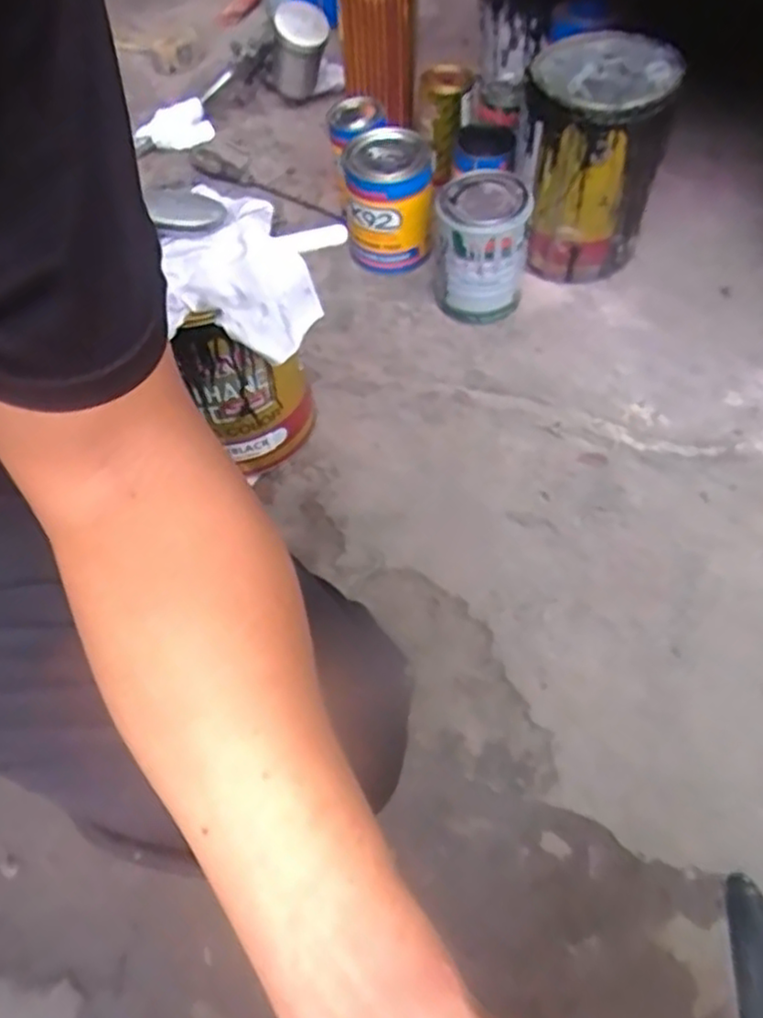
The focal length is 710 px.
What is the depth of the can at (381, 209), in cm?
86.4
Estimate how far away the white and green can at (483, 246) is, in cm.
82.4
